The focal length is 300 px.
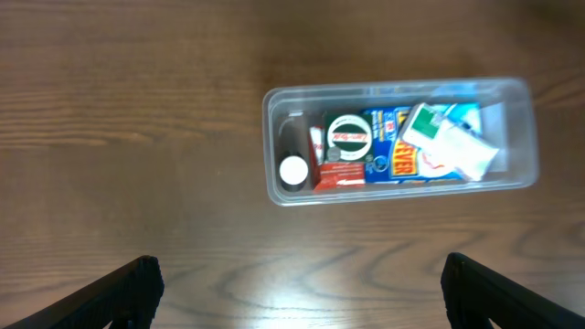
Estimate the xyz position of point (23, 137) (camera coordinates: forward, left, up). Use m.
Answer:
(0.406, 0.376, 0.038)

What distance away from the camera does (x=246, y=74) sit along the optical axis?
430 millimetres

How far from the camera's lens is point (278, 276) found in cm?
41.8

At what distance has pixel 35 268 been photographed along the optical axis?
39.8 cm

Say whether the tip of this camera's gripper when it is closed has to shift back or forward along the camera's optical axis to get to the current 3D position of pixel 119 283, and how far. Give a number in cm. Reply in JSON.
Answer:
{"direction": "back", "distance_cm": 2.1}

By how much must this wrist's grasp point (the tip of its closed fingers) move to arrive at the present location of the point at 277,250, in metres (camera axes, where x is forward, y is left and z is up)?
(0.325, 0.024, -0.088)

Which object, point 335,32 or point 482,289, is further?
point 335,32

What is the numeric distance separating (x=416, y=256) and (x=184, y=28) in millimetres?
473

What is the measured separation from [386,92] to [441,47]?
17.2cm

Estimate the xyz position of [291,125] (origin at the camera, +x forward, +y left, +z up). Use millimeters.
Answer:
(429, 6, 56)

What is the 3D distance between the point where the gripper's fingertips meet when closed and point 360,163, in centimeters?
31.1

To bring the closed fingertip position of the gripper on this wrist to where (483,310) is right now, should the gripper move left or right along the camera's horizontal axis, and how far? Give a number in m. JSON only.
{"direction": "right", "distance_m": 0.050}

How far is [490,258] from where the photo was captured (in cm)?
43.9

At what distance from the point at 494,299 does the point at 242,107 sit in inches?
15.53

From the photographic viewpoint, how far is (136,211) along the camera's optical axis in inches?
16.16

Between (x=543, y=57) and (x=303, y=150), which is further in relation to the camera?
(x=543, y=57)

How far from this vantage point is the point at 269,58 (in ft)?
1.422

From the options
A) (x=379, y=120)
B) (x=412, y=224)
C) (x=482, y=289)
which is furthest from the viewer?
(x=412, y=224)

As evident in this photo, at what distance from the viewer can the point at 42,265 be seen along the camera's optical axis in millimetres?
399

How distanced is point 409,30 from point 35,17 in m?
0.541

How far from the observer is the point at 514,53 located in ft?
1.501

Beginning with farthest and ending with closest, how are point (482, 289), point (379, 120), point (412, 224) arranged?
point (412, 224), point (379, 120), point (482, 289)

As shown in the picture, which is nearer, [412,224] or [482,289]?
[482,289]

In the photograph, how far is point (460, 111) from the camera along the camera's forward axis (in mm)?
413

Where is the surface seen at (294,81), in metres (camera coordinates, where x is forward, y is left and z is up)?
(0.434, 0.001, 0.121)

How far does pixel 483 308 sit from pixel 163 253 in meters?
0.416

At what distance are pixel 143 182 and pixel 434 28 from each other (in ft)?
1.599
